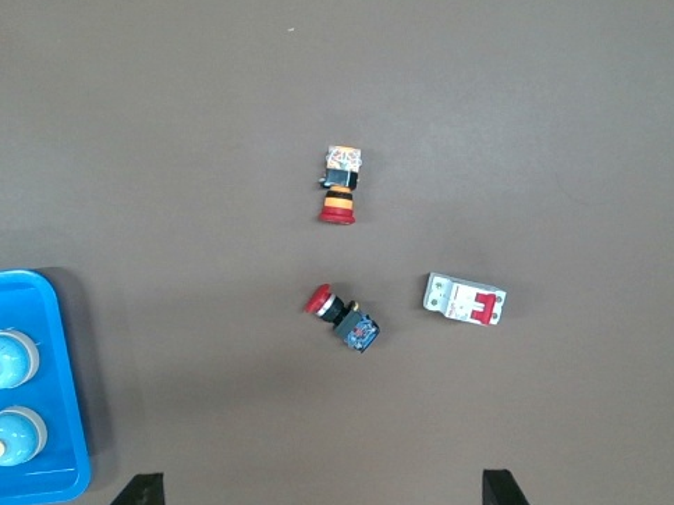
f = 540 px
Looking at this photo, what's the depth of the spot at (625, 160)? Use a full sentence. The spot at (625, 160) appears at a camera distance of 57.0 centimeters.
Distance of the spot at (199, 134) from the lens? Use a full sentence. The spot at (199, 134) appears at a camera distance of 58.5 centimeters.
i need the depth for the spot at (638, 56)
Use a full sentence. In this image, the depth of the spot at (638, 56) is roughly 56.0 centimeters.
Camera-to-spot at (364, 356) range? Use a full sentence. The distance from the camera to the spot at (364, 356) is 60.0 centimeters.
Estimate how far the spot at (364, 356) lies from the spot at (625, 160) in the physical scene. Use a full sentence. The estimated distance from the spot at (364, 356) to the spot at (625, 160) is 35.5 centimeters.
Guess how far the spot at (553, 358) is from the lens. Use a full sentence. The distance between the lens and the spot at (553, 358) is 59.1 centimeters.
